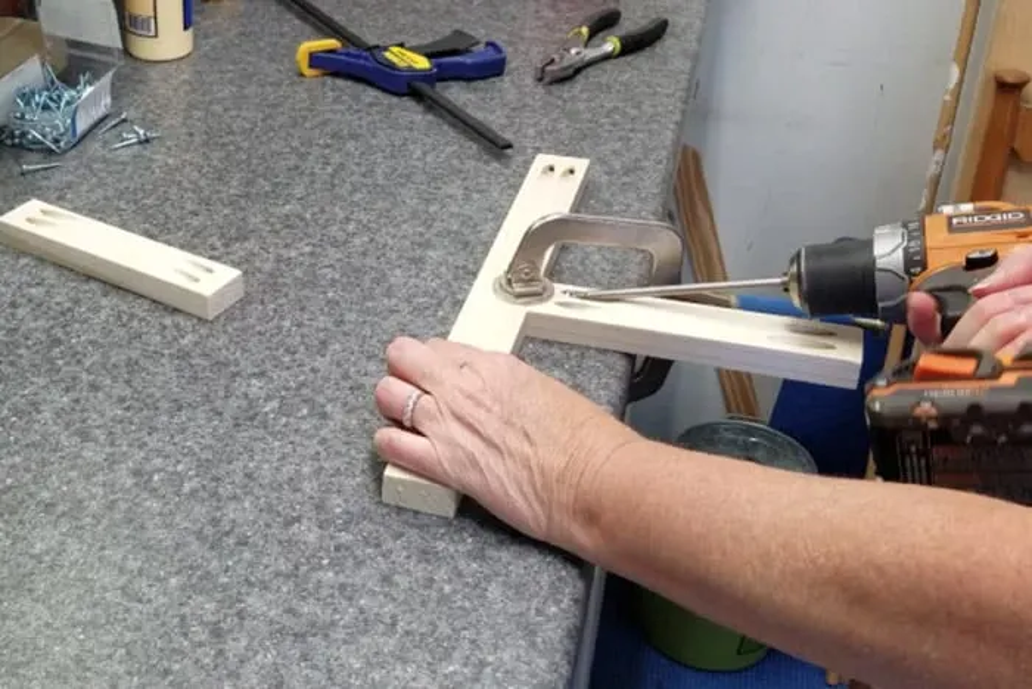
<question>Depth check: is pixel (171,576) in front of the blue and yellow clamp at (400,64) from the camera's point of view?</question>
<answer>Yep</answer>
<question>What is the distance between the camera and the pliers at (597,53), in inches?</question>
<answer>The depth is 60.5 inches.</answer>
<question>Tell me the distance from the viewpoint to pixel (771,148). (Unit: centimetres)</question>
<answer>About 197.0 centimetres from the camera.</answer>
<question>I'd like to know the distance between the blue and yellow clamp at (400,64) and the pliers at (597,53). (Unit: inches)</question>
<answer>Estimated: 6.9 inches.</answer>
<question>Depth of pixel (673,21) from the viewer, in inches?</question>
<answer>It's about 64.1 inches away.</answer>
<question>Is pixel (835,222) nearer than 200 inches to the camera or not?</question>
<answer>Yep</answer>
